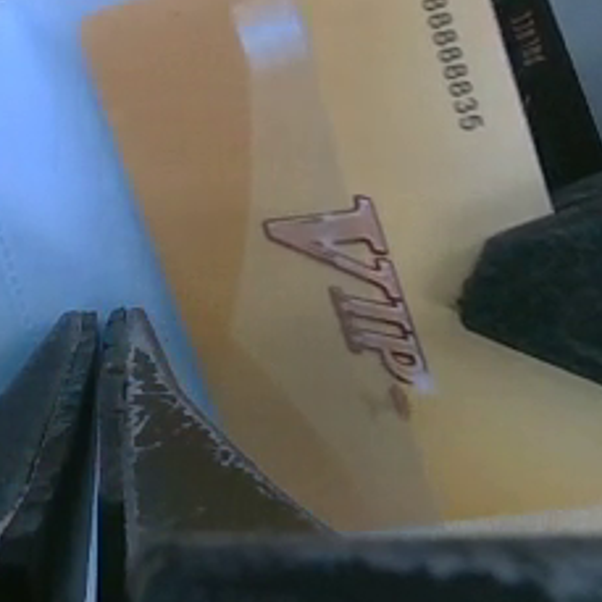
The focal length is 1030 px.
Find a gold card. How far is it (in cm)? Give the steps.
Location: (311, 101)
Edge pixels: (177, 299), (543, 189)
Span in the image = sqrt((543 - 177)**2 + (299 - 189)**2) = 382 px
Real span ~ 5.3 cm
Distance from the camera = focal length * real span / span in the image = 1030 * 5.3 / 382 = 14.3 cm
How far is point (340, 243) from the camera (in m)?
0.143
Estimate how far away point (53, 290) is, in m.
0.150
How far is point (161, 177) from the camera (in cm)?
14.7
